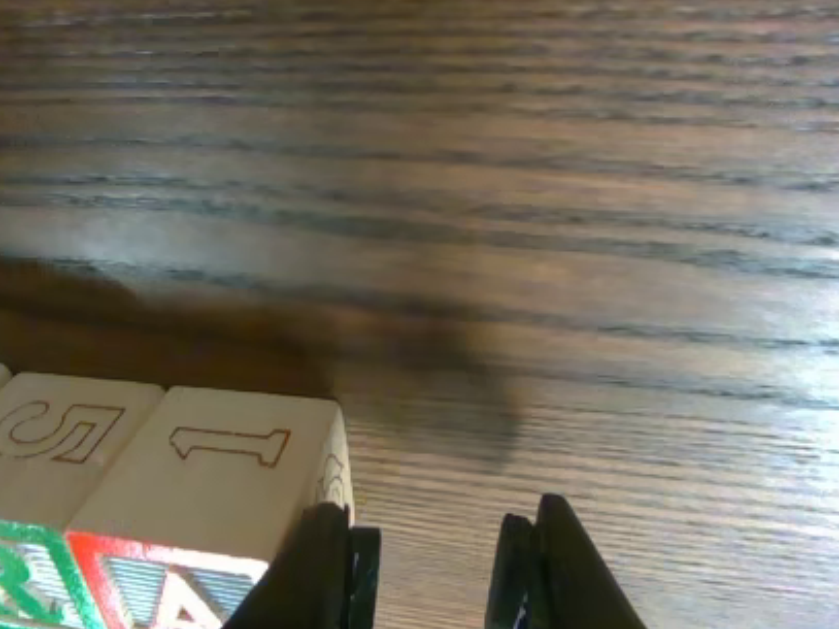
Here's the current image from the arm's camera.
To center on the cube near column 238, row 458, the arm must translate left.
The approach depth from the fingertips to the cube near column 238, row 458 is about 0.6 cm.
